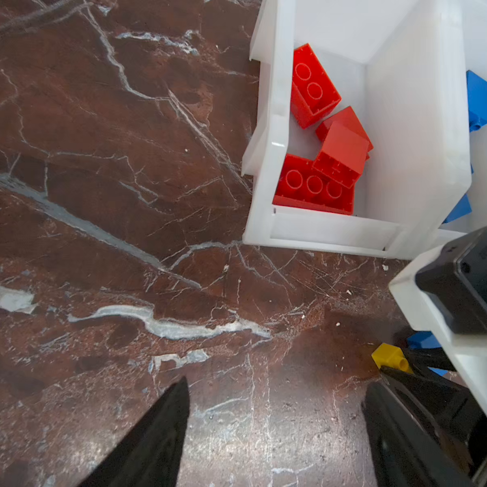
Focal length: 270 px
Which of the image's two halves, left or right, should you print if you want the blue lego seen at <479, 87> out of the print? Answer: left
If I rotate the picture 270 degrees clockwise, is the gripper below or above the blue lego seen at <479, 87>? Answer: below
